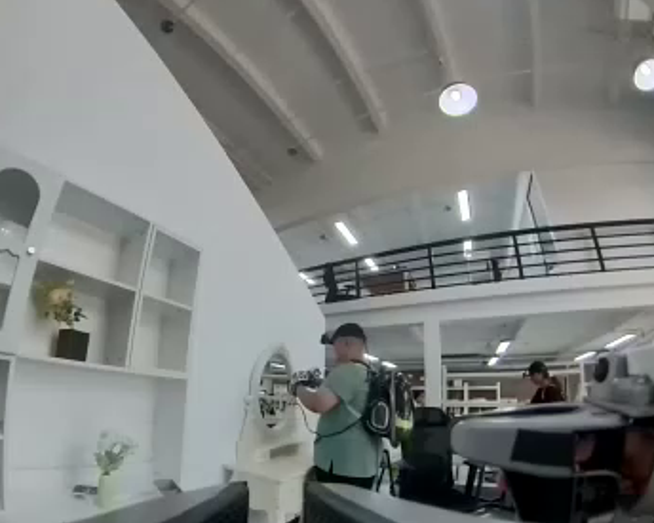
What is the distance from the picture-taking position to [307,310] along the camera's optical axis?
2.741m

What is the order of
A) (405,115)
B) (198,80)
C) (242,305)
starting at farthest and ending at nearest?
(405,115) → (198,80) → (242,305)

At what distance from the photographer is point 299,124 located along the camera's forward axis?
5.507m

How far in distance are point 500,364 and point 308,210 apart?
497.6cm

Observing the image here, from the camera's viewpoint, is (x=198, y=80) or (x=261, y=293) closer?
(x=261, y=293)

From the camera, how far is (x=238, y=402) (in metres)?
1.648

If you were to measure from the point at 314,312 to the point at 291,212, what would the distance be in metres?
3.639

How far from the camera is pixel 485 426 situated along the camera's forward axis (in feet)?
0.484

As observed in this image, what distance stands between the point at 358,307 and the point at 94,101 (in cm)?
436.5

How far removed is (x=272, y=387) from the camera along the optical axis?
1982 millimetres

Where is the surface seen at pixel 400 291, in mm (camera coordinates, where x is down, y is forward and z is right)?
(482, 4877, 1238)

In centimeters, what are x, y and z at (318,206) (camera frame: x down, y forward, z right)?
(-111.1, 594.3, -16.0)

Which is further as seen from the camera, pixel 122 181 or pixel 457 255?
pixel 457 255

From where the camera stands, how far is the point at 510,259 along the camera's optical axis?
439.2 cm

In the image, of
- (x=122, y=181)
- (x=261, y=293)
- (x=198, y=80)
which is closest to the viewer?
(x=122, y=181)

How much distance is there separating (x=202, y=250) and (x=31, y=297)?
80.3 cm

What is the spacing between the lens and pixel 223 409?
151.4 cm

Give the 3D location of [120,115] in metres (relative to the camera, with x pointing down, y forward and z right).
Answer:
(-0.878, 1.336, -1.067)

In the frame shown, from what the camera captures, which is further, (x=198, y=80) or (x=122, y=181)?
(x=198, y=80)

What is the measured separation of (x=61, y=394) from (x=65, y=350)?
0.225 m

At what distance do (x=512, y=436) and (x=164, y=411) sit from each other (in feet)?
4.655

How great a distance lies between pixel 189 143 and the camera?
5.895 ft

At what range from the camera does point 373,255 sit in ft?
17.474
